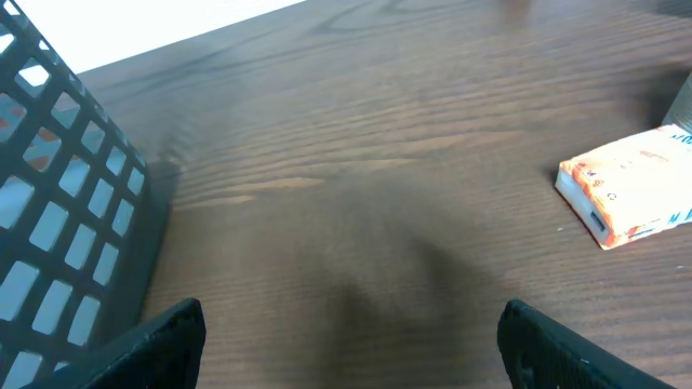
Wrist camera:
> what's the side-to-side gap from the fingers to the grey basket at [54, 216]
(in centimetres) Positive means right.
-16.1
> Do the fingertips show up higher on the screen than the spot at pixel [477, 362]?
yes
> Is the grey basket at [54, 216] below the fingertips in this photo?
no
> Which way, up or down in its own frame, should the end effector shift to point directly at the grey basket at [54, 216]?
down
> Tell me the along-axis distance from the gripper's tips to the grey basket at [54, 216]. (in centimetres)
9.5
